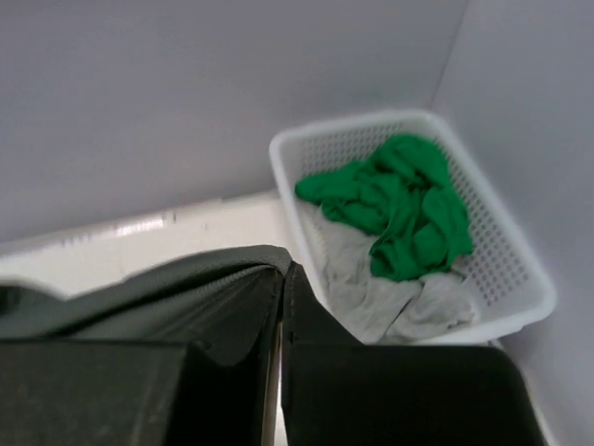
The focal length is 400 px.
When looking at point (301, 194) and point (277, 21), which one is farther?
point (301, 194)

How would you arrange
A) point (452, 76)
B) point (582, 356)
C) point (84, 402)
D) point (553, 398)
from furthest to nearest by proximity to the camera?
point (452, 76) → point (553, 398) → point (582, 356) → point (84, 402)

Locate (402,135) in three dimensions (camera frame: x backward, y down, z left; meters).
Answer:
(-0.584, -0.131, -0.157)

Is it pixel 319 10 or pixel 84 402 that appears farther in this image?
pixel 319 10

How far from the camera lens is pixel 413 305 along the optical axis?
0.463 m

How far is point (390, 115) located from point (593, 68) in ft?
0.900

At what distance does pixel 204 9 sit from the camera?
1.340ft

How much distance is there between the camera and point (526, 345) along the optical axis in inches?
19.65

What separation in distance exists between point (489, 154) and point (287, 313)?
0.491 metres

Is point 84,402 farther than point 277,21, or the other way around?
point 277,21

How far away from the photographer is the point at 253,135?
1.835ft

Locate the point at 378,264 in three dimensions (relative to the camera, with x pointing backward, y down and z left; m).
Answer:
(-0.518, 0.055, -0.108)

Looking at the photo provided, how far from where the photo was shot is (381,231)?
0.549 meters

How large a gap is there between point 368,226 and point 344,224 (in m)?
0.040

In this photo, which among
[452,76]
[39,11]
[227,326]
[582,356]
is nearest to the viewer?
[227,326]

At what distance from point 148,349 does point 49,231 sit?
26.42 inches

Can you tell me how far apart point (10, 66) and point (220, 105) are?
0.719ft

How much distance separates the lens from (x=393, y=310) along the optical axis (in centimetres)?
46.6

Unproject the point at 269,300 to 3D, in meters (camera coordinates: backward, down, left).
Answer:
(-0.106, 0.021, 0.007)

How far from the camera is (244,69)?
1.558 ft

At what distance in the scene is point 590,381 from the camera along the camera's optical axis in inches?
16.33

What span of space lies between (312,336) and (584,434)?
0.533 m

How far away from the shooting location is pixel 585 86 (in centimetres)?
35.7
